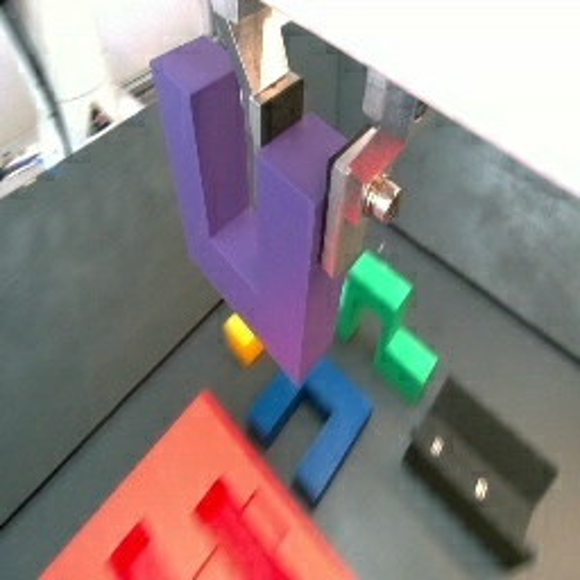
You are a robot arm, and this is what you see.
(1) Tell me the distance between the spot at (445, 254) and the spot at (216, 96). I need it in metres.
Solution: The Euclidean distance from the spot at (445, 254) to the spot at (216, 96) measures 0.44 meters.
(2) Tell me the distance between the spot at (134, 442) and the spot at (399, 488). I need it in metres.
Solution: The Euclidean distance from the spot at (134, 442) to the spot at (399, 488) measures 0.30 meters.
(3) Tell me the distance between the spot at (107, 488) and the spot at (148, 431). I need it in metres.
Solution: The Euclidean distance from the spot at (107, 488) to the spot at (148, 431) measures 0.06 meters.
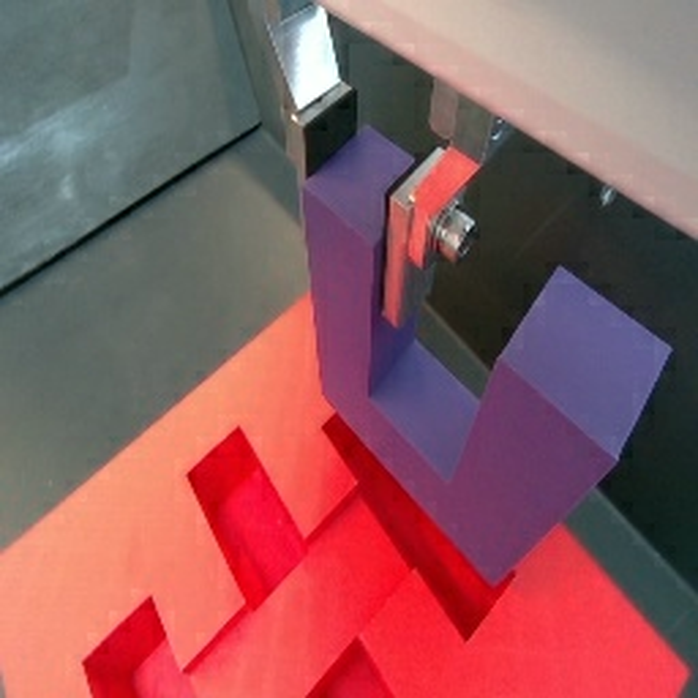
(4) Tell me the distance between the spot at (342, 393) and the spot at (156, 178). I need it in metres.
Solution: The Euclidean distance from the spot at (342, 393) to the spot at (156, 178) measures 0.31 meters.
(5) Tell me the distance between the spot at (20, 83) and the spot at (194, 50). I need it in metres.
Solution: The Euclidean distance from the spot at (20, 83) to the spot at (194, 50) measures 0.15 meters.
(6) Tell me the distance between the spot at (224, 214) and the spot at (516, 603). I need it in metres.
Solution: The Euclidean distance from the spot at (224, 214) to the spot at (516, 603) measures 0.33 meters.
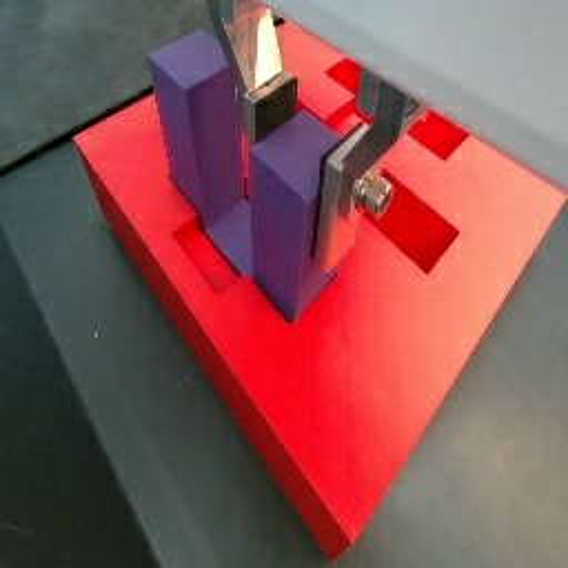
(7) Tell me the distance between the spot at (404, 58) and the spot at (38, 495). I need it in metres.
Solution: The Euclidean distance from the spot at (404, 58) to the spot at (38, 495) measures 0.16 meters.
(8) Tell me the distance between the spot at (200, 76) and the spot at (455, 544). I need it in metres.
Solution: The Euclidean distance from the spot at (200, 76) to the spot at (455, 544) measures 0.20 meters.
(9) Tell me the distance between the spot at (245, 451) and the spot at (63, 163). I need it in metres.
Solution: The Euclidean distance from the spot at (245, 451) to the spot at (63, 163) measures 0.24 meters.
